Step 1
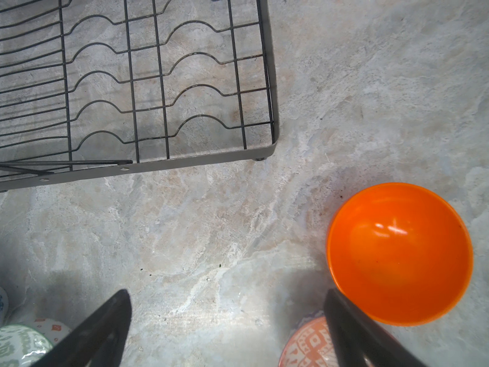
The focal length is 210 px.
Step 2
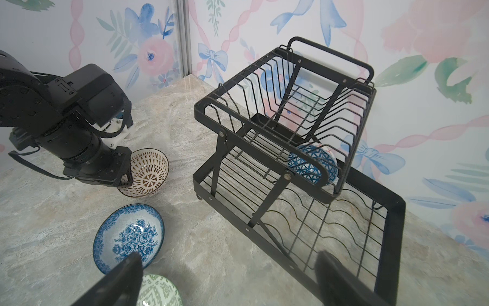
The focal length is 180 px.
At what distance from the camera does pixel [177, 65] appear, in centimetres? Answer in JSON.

{"result_cm": 71.6}

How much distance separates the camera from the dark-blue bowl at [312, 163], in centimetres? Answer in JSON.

{"result_cm": 19.0}

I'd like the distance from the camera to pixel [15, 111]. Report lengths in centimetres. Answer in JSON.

{"result_cm": 16.8}

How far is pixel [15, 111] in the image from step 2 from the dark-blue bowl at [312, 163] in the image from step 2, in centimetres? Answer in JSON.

{"result_cm": 30.8}

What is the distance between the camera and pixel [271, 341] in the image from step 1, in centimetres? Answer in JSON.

{"result_cm": 24.2}

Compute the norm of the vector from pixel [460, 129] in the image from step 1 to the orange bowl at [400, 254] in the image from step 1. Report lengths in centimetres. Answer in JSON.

{"result_cm": 14.7}

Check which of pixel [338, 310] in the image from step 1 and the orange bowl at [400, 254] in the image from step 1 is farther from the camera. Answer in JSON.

{"result": "orange bowl at [400, 254] in the image from step 1"}

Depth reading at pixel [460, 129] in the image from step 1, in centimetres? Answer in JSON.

{"result_cm": 24.2}

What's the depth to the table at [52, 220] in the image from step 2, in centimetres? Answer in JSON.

{"result_cm": 34.2}

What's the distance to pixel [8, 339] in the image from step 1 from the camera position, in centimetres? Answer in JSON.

{"result_cm": 21.7}

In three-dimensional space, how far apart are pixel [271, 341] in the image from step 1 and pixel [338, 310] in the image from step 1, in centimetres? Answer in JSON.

{"result_cm": 20.6}

